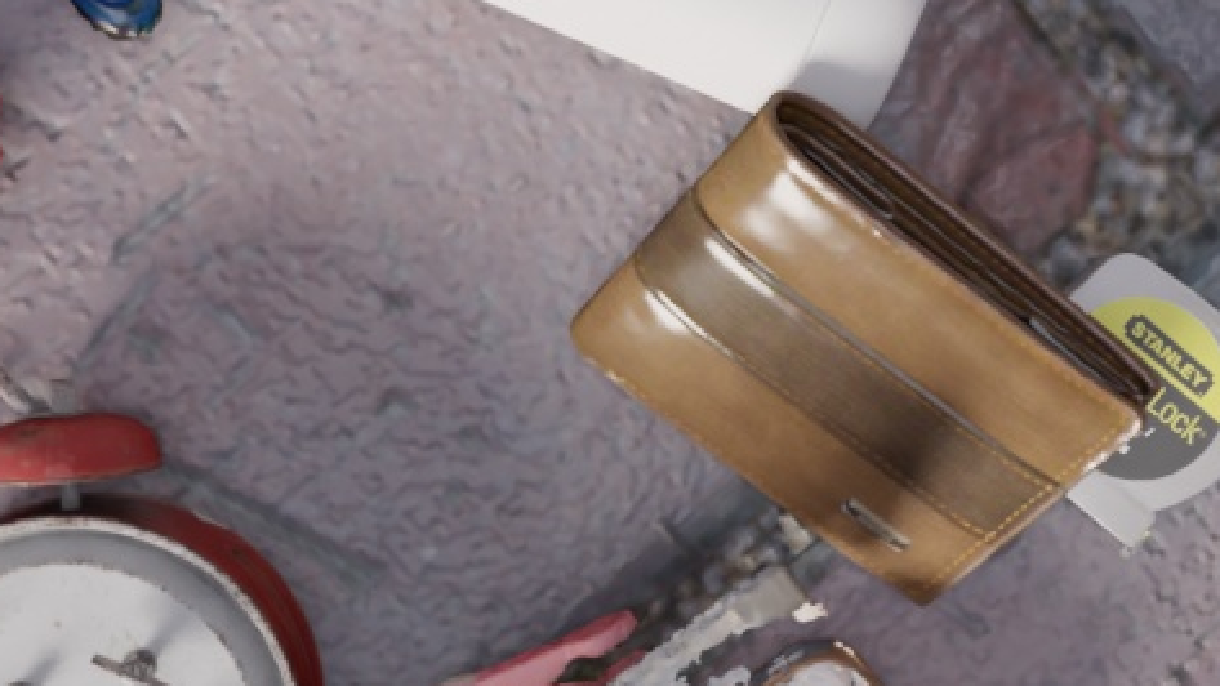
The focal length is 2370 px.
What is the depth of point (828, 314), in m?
0.569
